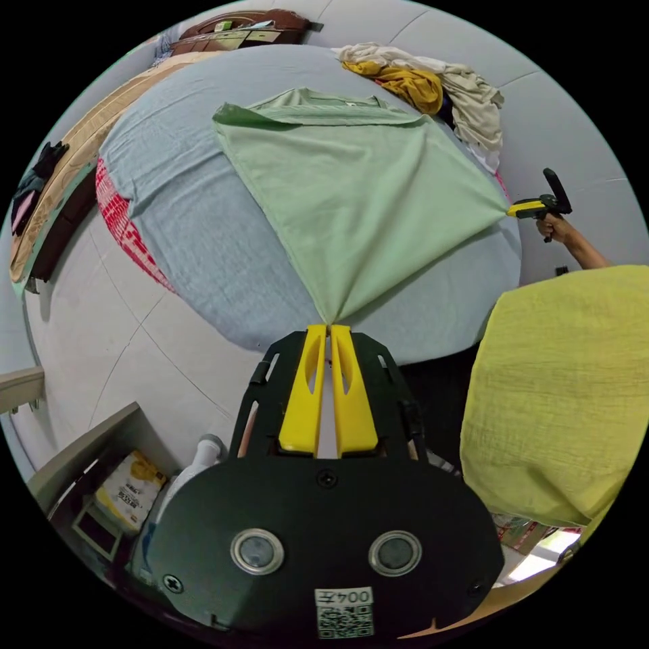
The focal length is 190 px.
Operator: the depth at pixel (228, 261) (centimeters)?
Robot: 18 centimetres
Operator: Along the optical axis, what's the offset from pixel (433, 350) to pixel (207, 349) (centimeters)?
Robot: 63 centimetres
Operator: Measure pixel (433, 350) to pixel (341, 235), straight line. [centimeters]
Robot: 21 centimetres
